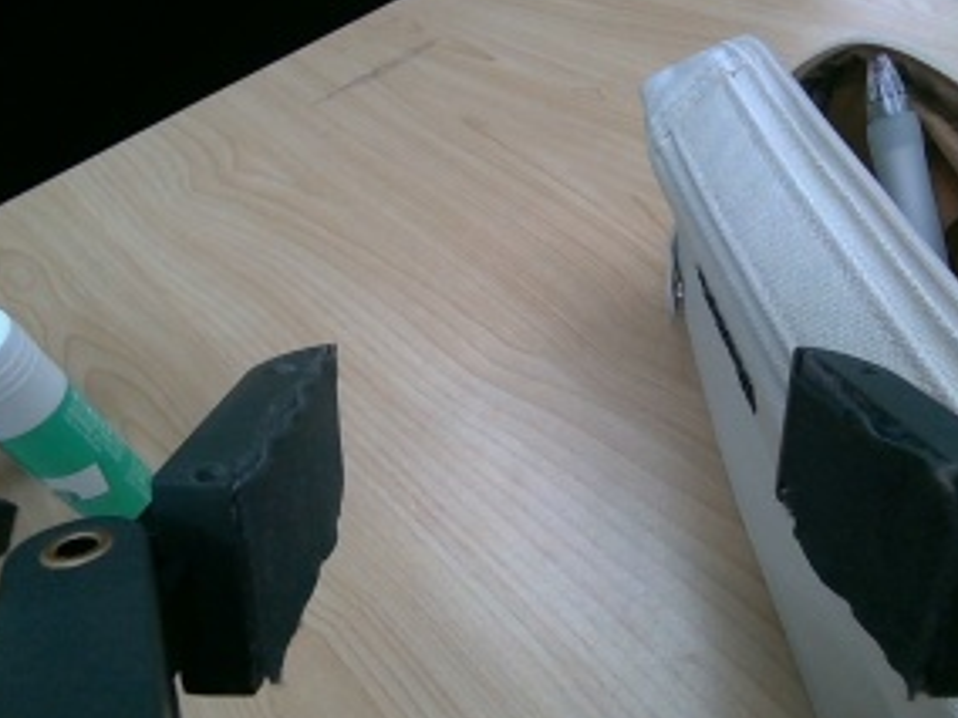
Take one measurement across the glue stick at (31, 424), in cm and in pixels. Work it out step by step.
Physical size ≈ 2.3 cm
Endpoints: (8, 450), (69, 383)
Apparent size = √((69 - 8)² + (450 - 383)²) = 91 px
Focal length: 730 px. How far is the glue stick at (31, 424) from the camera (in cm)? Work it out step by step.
Depth = focal length × physical size / apparent size = 730 × 2.3 / 91 = 18.5 cm
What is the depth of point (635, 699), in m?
0.193
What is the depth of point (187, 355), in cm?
30.9
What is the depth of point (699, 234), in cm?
17.5
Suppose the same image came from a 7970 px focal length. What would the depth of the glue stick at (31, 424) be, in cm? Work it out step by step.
Depth = focal length × physical size / apparent size = 7970 × 2.3 / 91 = 201.4 cm
